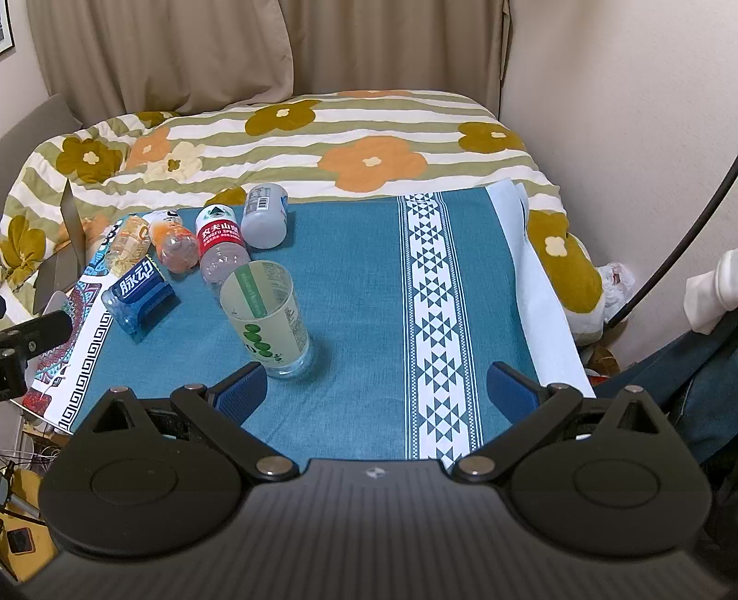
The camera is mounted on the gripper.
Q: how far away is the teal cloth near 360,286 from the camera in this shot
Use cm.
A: 39.9 cm or so.
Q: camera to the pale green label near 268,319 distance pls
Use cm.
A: Maybe 25.2 cm.
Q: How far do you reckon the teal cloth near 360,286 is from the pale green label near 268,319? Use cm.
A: Approximately 16.2 cm.
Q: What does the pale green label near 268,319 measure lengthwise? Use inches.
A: Roughly 3.6 in at its longest.
